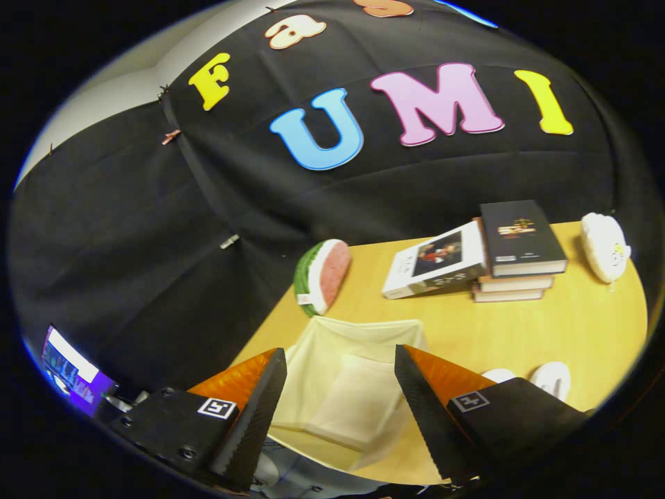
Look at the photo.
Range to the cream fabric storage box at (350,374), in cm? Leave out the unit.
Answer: 38.6
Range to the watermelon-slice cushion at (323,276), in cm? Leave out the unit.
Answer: 61.2
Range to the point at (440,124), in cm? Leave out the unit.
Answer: 52.3
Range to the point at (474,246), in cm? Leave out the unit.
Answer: 41.3
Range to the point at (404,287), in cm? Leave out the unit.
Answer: 49.0
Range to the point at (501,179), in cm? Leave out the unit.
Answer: 54.6
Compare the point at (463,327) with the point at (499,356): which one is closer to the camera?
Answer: point at (499,356)
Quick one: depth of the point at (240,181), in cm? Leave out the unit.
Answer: 89.0
